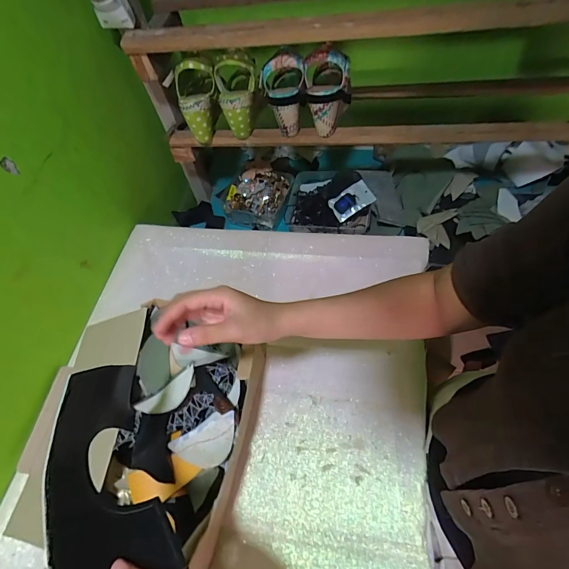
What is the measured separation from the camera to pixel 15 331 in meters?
0.523

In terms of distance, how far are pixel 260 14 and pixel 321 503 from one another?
2.751 ft

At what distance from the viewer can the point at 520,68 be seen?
78.8 cm

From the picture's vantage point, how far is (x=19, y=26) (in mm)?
518

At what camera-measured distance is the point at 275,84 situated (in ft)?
2.527

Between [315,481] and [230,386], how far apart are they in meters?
0.179

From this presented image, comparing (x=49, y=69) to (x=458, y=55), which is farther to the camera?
(x=458, y=55)

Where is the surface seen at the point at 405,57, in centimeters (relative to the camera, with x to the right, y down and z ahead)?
(28.2, -52.8, 81.9)

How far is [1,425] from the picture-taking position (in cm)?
50.5

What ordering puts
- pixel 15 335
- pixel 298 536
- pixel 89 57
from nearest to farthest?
pixel 298 536 < pixel 15 335 < pixel 89 57

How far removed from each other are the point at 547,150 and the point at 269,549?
1004 millimetres

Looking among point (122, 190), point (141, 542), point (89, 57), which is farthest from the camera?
point (122, 190)

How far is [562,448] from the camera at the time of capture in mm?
209

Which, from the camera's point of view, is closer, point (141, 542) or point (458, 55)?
point (141, 542)

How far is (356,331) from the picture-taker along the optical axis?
0.396 m

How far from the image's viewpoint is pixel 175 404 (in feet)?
1.550

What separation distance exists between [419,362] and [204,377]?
321 millimetres

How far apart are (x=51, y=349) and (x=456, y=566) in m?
0.637

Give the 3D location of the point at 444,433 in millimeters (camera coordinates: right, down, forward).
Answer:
(167, 156, 367)

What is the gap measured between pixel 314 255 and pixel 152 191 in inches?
18.38

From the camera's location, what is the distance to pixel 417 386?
1.732 ft

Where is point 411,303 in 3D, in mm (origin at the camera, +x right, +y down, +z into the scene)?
(139, 21, 386)

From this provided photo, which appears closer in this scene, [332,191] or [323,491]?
[323,491]
